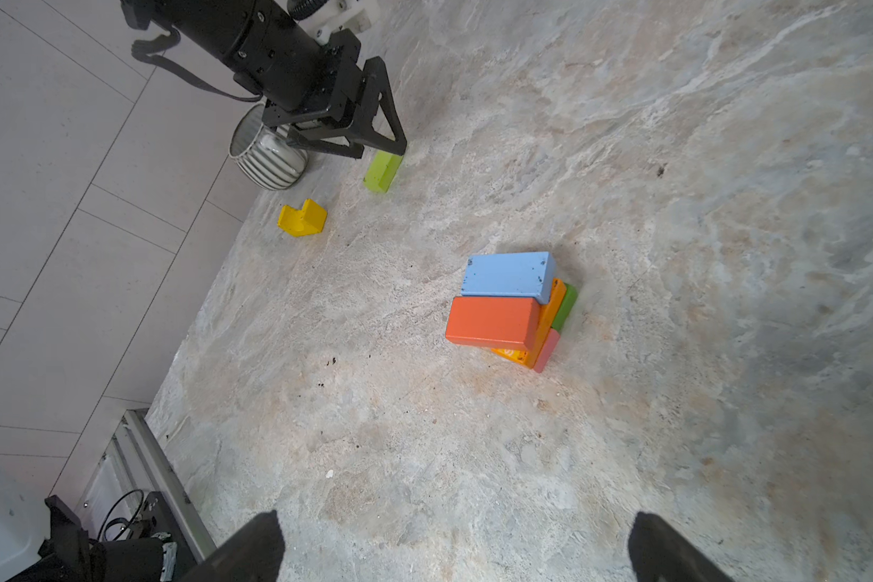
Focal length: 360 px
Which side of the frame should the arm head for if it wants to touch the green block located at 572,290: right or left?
right
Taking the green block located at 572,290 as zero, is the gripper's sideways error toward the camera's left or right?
left
